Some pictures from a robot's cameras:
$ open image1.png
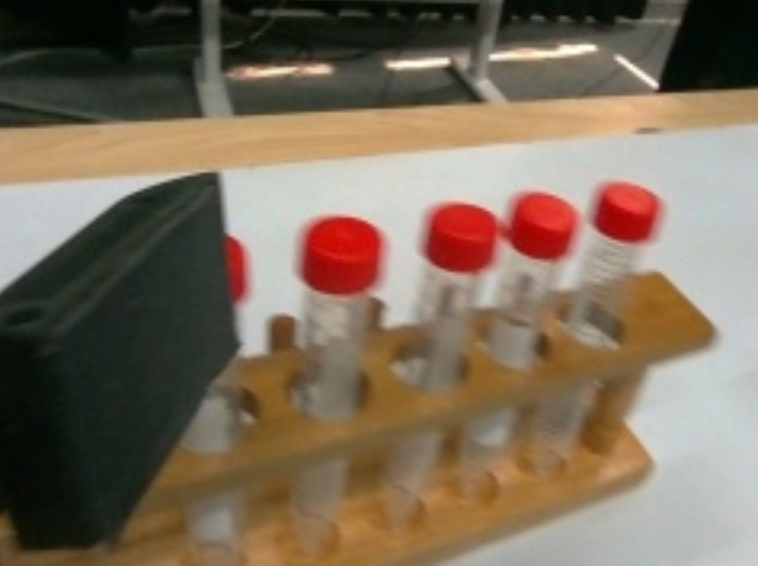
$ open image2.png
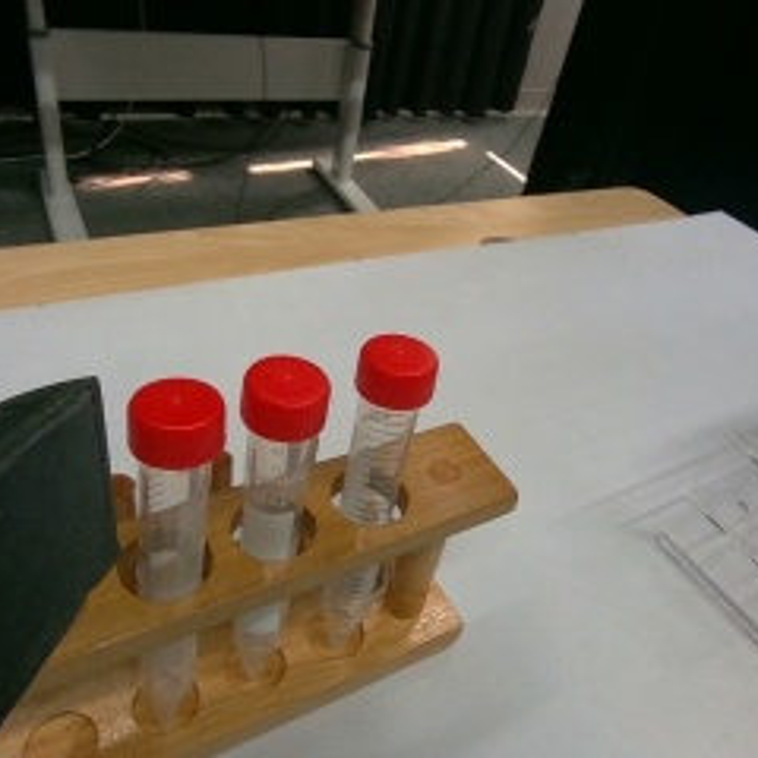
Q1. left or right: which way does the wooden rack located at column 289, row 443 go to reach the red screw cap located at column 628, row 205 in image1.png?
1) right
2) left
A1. 1) right

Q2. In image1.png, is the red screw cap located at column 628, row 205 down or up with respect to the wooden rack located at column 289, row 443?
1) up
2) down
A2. 1) up

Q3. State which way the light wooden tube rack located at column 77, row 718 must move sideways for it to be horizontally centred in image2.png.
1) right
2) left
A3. 1) right

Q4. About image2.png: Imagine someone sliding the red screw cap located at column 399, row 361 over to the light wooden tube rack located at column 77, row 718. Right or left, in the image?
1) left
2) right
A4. 1) left

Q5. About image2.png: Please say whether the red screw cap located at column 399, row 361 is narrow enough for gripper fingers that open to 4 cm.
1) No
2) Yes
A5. 2) Yes

